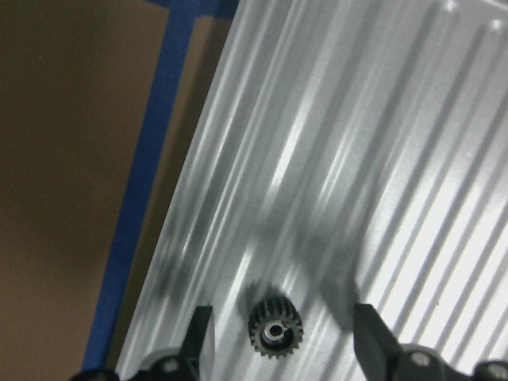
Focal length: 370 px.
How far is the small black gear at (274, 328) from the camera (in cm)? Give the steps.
Actual span ≈ 2.3 cm
Edges: (264, 298), (283, 354)
Span in the image = √((283 − 264)² + (354 − 298)²) = 59 px
Distance = focal length × actual span ÷ span in the image = 370 × 2.3 ÷ 59 = 14.4 cm
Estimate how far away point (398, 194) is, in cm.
15.0
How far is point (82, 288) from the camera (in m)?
0.159
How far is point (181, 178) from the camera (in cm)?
14.5
